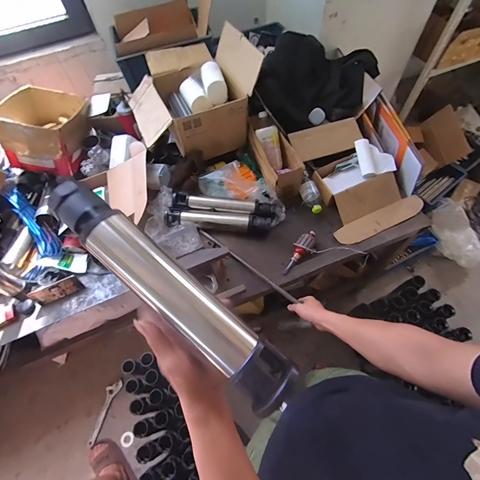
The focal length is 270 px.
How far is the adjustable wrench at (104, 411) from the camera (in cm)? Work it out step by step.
Opposite edges: (121, 378), (88, 447)
True size across the line of sight ~ 37.6 cm
Apparent size = sqrt((121 - 88)**2 + (447 - 378)**2) = 76 px
Depth = focal length * true size / apparent size = 270 * 37.6 / 76 = 133.6 cm
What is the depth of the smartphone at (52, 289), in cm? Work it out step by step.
Opposite edges: (31, 299), (79, 280)
True size across the line of sight ~ 18.7 cm
Apparent size = sqrt((79 - 31)**2 + (299 - 280)**2) = 52 px
Depth = focal length * true size / apparent size = 270 * 18.7 / 52 = 97.1 cm
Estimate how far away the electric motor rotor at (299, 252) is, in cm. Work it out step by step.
Opposite edges: (313, 231), (283, 274)
True size across the line of sight ~ 17.5 cm
Apparent size = sqrt((313 - 283)**2 + (274 - 231)**2) = 52 px
Depth = focal length * true size / apparent size = 270 * 17.5 / 52 = 90.9 cm
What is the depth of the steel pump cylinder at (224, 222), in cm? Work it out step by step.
Opposite edges: (165, 217), (271, 225)
True size across the line of sight ~ 36.9 cm
Apparent size = sqrt((271 - 165)**2 + (225 - 217)**2) = 106 px
Depth = focal length * true size / apparent size = 270 * 36.9 / 106 = 94.0 cm
